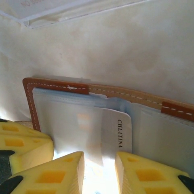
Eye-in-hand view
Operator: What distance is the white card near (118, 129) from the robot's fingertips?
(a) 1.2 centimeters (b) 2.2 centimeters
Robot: (b) 2.2 centimeters
